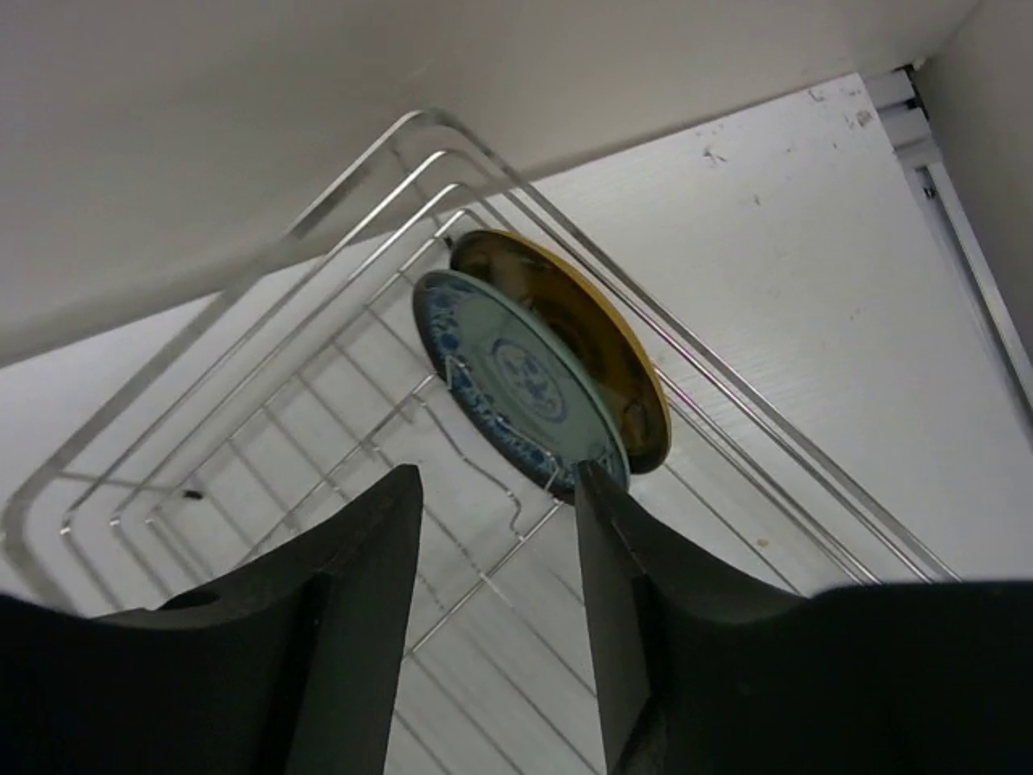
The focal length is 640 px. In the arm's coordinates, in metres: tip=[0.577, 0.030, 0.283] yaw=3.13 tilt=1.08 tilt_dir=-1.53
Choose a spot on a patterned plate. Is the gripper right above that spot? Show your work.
Patterned plate: at (525, 391)
Spot straight below the gripper: (549, 504)
Error right in the image ≈ -0.009 m
Error up in the image ≈ 0.057 m
Image right, in the arm's axes = (cos(yaw), sin(yaw)) = (cos(3.13), sin(3.13)) = (-1.000, 0.012)
Image up, in the arm's axes = (-sin(yaw), cos(yaw)) = (-0.012, -1.000)
Move = error right * image right + error up * image up = -0.009 * (-1.000, 0.012) + 0.057 * (-0.012, -1.000) = (0.008, -0.057) m
Goal = tip + move = (0.577, 0.030) + (0.008, -0.057) = (0.585, -0.027) m
Distance to move = sqrt(0.008^2 + (-0.057)^2) = 0.058 m
Lined up (within 0.02 m)? 0.058 >= 0.02, so no
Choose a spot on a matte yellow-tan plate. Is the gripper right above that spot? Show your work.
Matte yellow-tan plate: at (536, 278)
Spot straight below the gripper: (549, 504)
Error right in the image ≈ 0.002 m
Error up in the image ≈ 0.096 m
Image right, in the arm's axes = (cos(yaw), sin(yaw)) = (cos(3.13), sin(3.13)) = (-1.000, 0.012)
Image up, in the arm's axes = (-sin(yaw), cos(yaw)) = (-0.012, -1.000)
Move = error right * image right + error up * image up = 0.002 * (-1.000, 0.012) + 0.096 * (-0.012, -1.000) = (-0.003, -0.096) m
Goal = tip + move = (0.577, 0.030) + (-0.003, -0.096) = (0.574, -0.066) m
Distance to move = sqrt((-0.003)^2 + (-0.096)^2) = 0.096 m
Lined up (within 0.02 m)? 0.096 >= 0.02, so no
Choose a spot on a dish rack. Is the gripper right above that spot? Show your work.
Dish rack: at (296, 388)
Spot straight below the gripper: (549, 504)
Error right in the image ≈ -0.164 m
Error up in the image ≈ 0.076 m
Image right, in the arm's axes = (cos(yaw), sin(yaw)) = (cos(3.13), sin(3.13)) = (-1.000, 0.012)
Image up, in the arm's axes = (-sin(yaw), cos(yaw)) = (-0.012, -1.000)
Move = error right * image right + error up * image up = -0.164 * (-1.000, 0.012) + 0.076 * (-0.012, -1.000) = (0.163, -0.078) m
Goal = tip + move = (0.577, 0.030) + (0.163, -0.078) = (0.740, -0.048) m
Distance to move = sqrt(0.163^2 + (-0.078)^2) = 0.181 m
Lined up (within 0.02 m)? 0.181 >= 0.02, so no
